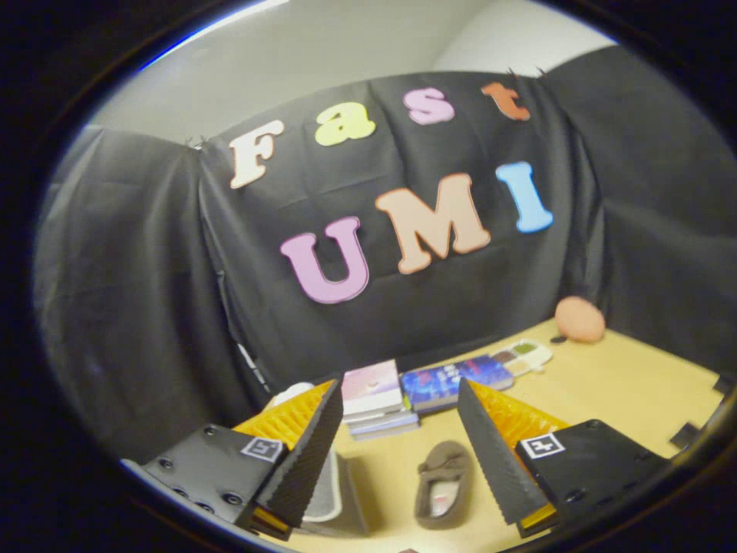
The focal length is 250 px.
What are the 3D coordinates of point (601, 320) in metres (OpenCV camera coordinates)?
(0.609, 0.130, 0.444)

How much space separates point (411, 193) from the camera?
2.678ft

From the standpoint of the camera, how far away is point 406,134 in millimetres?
780

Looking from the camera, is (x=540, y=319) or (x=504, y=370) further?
(x=540, y=319)

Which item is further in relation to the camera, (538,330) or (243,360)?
(243,360)

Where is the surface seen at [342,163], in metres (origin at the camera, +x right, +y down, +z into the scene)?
(-0.110, -0.467, 0.833)

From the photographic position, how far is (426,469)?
0.31 meters

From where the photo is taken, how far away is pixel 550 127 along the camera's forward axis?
64.4 centimetres

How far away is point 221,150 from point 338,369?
1241 millimetres

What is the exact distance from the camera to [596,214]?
658 mm

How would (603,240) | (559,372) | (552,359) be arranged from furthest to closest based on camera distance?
(603,240) → (552,359) → (559,372)

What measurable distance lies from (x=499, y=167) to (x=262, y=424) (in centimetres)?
99.7

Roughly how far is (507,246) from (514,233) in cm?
6.2

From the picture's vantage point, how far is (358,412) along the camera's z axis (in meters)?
0.47

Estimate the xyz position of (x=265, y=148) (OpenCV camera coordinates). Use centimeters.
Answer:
(-45.4, -60.7, 86.4)

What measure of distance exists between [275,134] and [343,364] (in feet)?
3.67

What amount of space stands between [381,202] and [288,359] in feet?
2.56

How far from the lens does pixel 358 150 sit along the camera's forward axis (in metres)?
0.82

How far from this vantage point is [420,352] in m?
0.89

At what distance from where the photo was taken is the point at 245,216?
0.92 m

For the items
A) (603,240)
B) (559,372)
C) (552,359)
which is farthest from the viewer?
(603,240)

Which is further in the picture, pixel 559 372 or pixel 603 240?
pixel 603 240

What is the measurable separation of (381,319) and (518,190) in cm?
75.1
